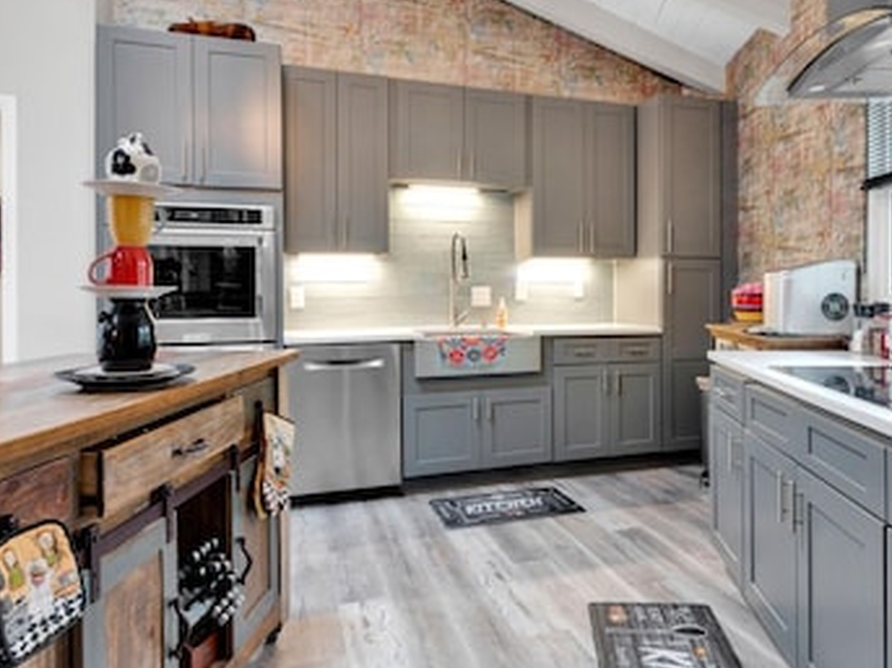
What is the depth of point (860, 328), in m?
2.842
